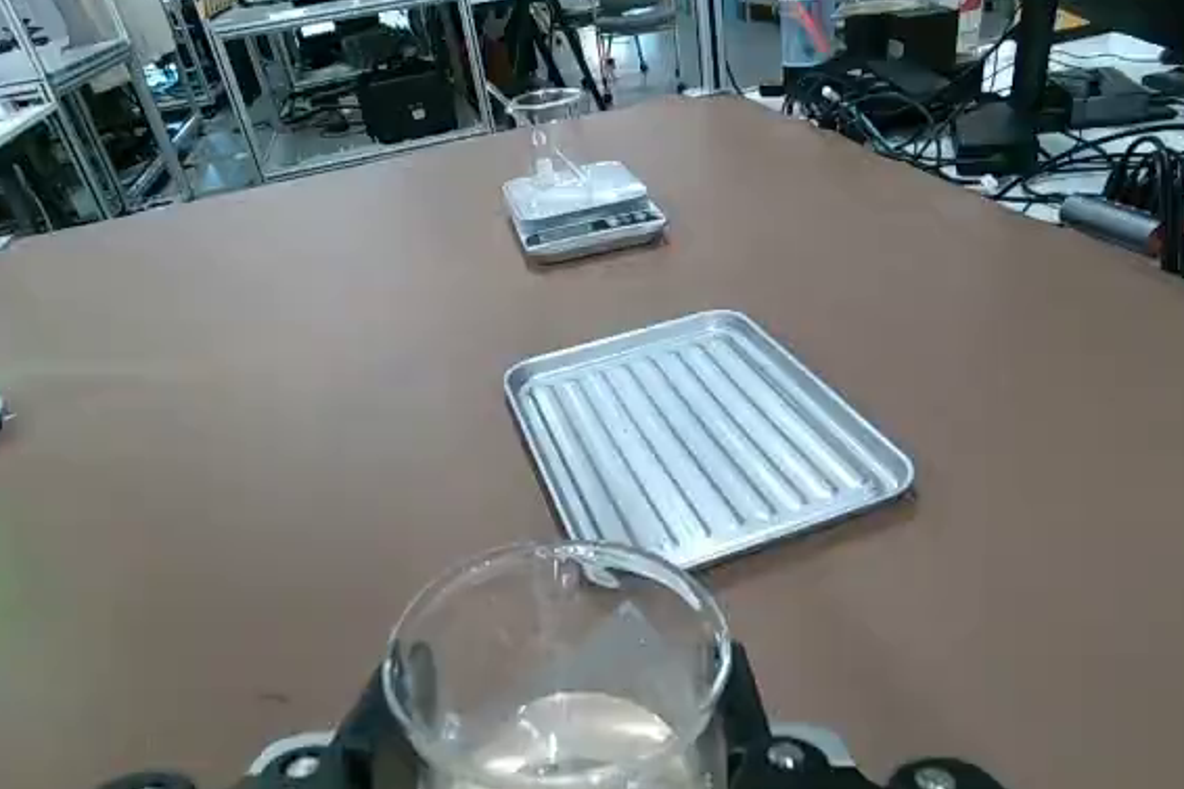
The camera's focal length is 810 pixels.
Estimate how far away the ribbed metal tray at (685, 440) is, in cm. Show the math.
True size ≈ 19.5 cm
Edges: (547, 485), (831, 390)
Size in the image = √((831 − 547)² + (485 − 390)²) = 299 px
Depth = focal length × true size ÷ size in the image = 810 × 19.5 ÷ 299 = 52.8 cm
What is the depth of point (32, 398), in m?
0.71
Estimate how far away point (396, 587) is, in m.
0.45
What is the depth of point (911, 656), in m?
0.37
